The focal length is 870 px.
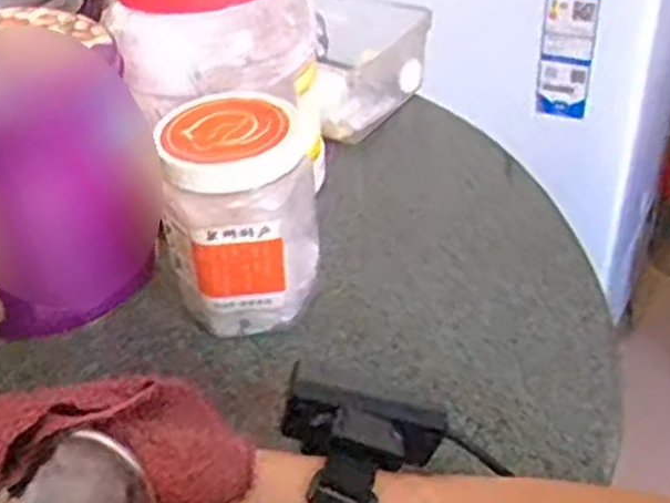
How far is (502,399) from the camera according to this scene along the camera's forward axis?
0.489 m

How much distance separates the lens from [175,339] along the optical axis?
0.532 meters

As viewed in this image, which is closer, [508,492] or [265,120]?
[508,492]

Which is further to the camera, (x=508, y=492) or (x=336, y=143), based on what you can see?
(x=336, y=143)

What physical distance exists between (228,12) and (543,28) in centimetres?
68.7

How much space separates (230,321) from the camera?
20.81 inches

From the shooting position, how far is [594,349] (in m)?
0.518

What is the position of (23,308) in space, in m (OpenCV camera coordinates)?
(-0.202, 0.037, 0.552)

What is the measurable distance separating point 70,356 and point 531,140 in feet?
2.998

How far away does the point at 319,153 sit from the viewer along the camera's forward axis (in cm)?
65.1

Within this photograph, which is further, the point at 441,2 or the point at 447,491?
the point at 441,2

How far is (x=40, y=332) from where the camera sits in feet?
1.829

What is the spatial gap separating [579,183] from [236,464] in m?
1.130

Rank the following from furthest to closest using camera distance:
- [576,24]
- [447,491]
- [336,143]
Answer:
[576,24] > [336,143] > [447,491]

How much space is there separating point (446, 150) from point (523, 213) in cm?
10.1

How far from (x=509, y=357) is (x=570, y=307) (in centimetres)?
6.0

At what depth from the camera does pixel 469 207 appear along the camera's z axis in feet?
2.038

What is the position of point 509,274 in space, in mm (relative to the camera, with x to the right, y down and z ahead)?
(110, 14, 565)

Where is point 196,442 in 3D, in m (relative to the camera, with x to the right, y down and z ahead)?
(-0.056, 0.077, 0.347)

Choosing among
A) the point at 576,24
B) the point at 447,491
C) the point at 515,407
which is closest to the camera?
the point at 447,491

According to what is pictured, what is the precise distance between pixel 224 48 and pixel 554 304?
0.260 meters

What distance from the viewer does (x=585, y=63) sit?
1116 millimetres

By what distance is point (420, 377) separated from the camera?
1.643 ft
